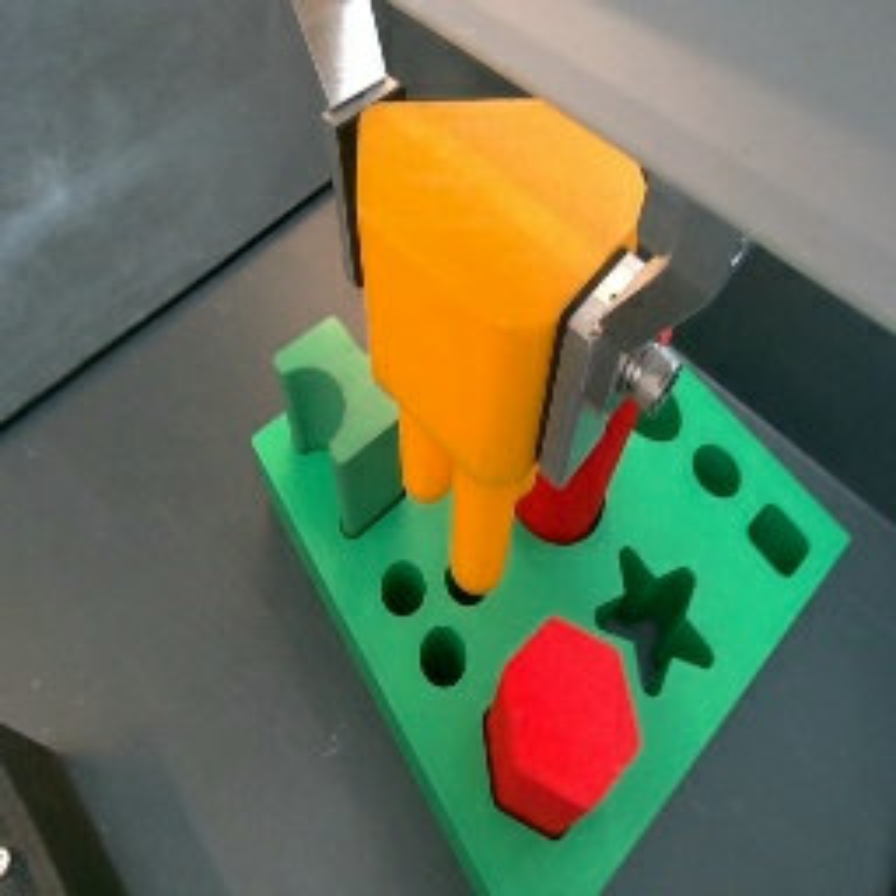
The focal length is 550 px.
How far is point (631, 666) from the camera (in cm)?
25.1
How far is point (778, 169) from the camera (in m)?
0.06
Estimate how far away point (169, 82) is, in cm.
40.0
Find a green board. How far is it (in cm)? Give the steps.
Position in the image: (691, 491)
Opposite edges: (373, 688), (786, 472)
Span in the image = √((786 − 373)² + (688 − 472)²) = 466 px
Physical span ≈ 23.8 cm
Depth = focal length × physical span ÷ span in the image = 550 × 23.8 ÷ 466 = 28.1 cm
